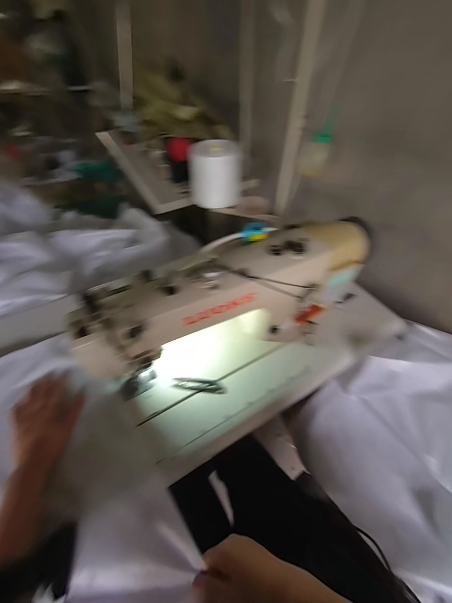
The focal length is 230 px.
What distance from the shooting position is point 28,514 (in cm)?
31.8

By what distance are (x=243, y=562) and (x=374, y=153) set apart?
1053 millimetres

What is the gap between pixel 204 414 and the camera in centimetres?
44.5

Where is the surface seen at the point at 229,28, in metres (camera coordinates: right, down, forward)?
(0.014, -1.131, 0.936)

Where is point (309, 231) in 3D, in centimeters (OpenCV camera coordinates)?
(17.4, -14.6, 46.9)

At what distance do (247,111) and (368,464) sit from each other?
1.323 metres

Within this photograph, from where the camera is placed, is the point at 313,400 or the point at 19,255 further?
the point at 19,255

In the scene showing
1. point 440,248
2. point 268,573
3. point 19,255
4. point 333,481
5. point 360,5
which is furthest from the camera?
point 19,255

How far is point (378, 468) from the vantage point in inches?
21.58

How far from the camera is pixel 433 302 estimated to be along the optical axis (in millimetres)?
642

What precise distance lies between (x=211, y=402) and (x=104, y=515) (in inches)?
9.12

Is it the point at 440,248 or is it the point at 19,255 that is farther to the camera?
the point at 19,255

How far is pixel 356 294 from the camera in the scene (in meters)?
0.627

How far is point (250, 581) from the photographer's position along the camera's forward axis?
0.924 ft

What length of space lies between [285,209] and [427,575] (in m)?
0.905

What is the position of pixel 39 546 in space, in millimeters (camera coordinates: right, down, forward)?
(-254, 334, 308)

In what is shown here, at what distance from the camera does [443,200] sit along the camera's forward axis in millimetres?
643

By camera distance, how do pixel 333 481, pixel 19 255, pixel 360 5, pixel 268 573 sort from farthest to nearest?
pixel 19 255, pixel 333 481, pixel 360 5, pixel 268 573

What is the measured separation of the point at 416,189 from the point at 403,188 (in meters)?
0.036

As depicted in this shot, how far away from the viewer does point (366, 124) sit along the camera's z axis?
2.383ft

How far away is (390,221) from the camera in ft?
2.451

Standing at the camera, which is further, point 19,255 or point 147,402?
point 19,255

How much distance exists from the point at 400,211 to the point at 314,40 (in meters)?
0.525
